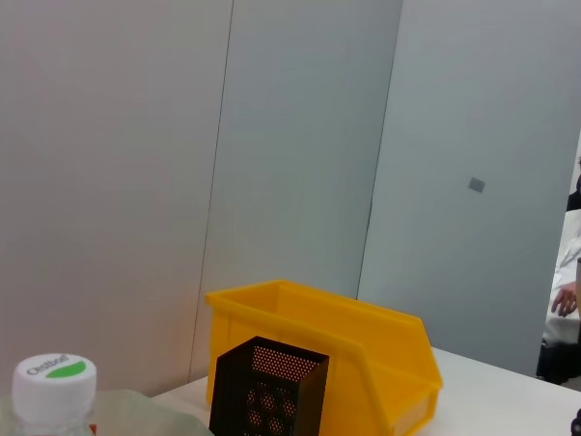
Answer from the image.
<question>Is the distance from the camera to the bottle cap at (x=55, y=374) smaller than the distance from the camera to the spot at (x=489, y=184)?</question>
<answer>Yep.</answer>
